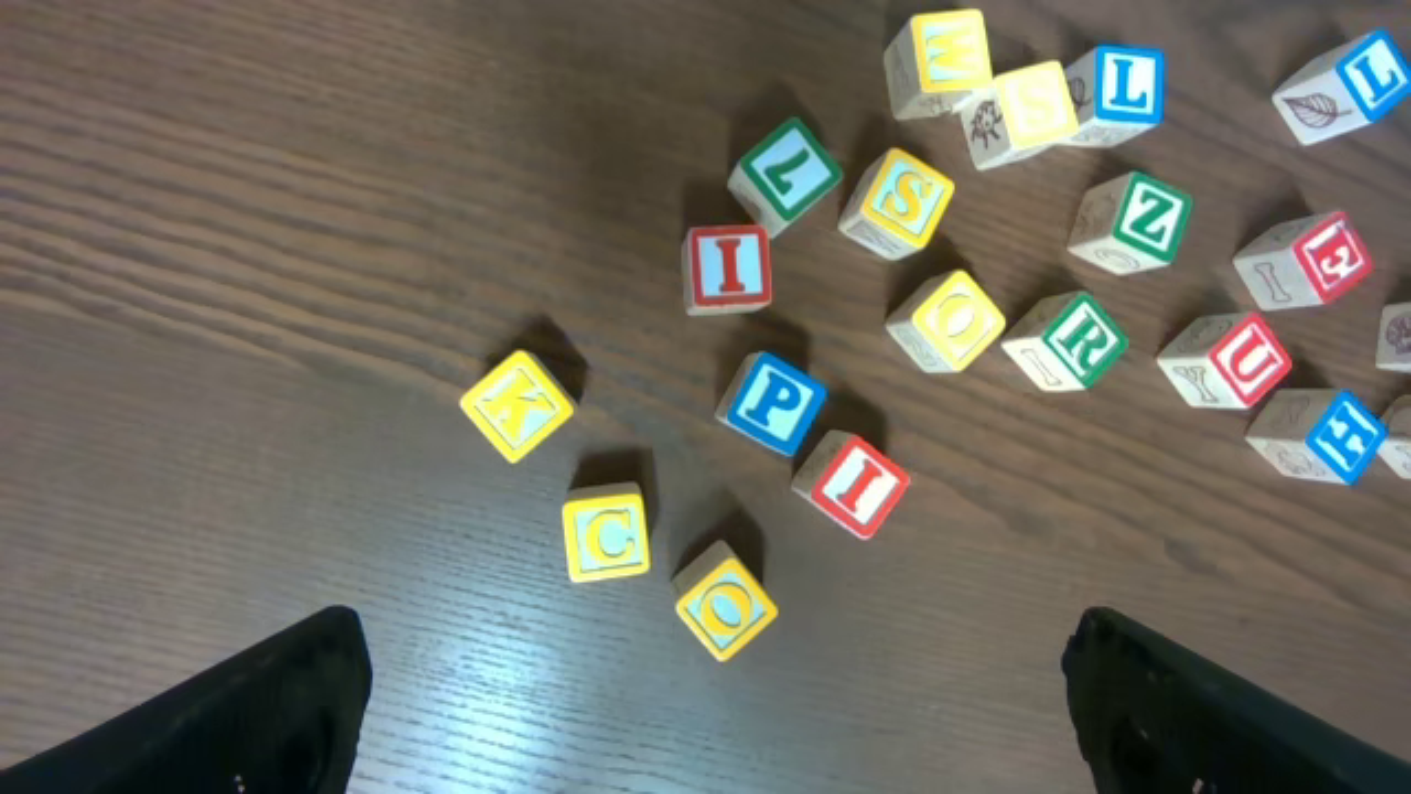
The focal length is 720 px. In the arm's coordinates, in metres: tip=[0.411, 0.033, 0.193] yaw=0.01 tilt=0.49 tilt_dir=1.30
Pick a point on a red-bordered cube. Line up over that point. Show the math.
Red-bordered cube: pixel (849, 481)
Going straight down, the gripper lands at: (638, 496)
Gap right in the picture ≈ 0.080 m
Gap up in the picture ≈ 0.005 m
Picture right, in the arm's axes = (cos(yaw), sin(yaw)) = (cos(0.01), sin(0.01)) = (1.000, 0.010)
Picture up, in the arm's axes = (-sin(yaw), cos(yaw)) = (-0.010, 1.000)
Move = gap right · picture right + gap up · picture up = 0.080 · (1.000, 0.010) + 0.005 · (-0.010, 1.000) = (0.080, 0.006) m
Goal = tip + move = (0.411, 0.033) + (0.080, 0.006) = (0.491, 0.039) m
Length of the move = √(0.080² + 0.006²) = 0.080 m
Lined up already (within 0.02 m)? 0.080 ≥ 0.02, so no
